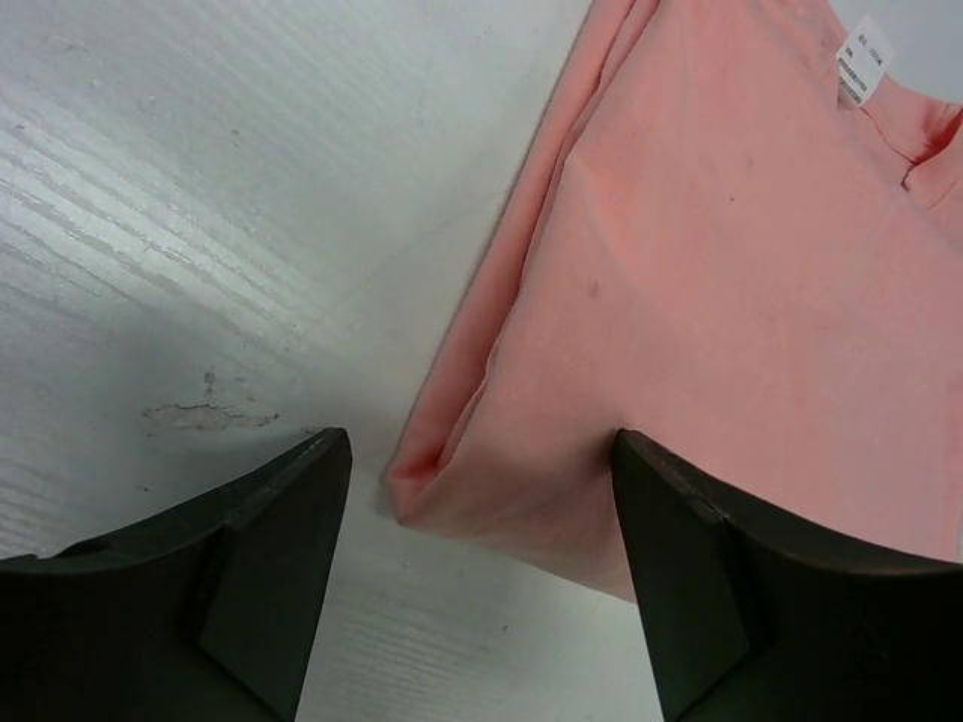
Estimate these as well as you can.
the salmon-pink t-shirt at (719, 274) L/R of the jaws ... Right
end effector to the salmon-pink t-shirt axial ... 55 mm
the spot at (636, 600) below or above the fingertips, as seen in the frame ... Below
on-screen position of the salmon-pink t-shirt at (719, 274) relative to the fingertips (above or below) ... Above
